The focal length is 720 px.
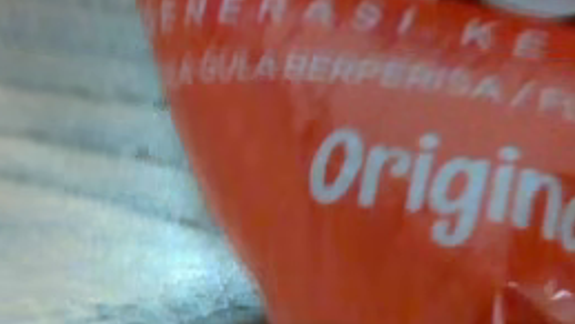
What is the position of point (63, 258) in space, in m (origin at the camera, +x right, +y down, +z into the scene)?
(-0.036, 0.016, 0.127)

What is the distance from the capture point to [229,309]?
12.7 centimetres

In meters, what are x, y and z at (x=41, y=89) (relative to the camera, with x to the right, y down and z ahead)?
(-0.037, -0.011, 0.119)

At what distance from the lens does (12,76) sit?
0.119 metres

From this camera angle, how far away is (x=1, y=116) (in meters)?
0.121

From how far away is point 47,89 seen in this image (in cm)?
11.9

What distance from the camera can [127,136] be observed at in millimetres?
120

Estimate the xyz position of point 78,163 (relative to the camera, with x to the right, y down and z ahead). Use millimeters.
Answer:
(-32, 0, 122)

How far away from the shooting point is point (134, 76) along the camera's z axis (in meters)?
0.117

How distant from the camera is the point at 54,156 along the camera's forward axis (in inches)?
4.81

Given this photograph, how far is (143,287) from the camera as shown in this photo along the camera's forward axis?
0.127 m

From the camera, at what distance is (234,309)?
0.127m
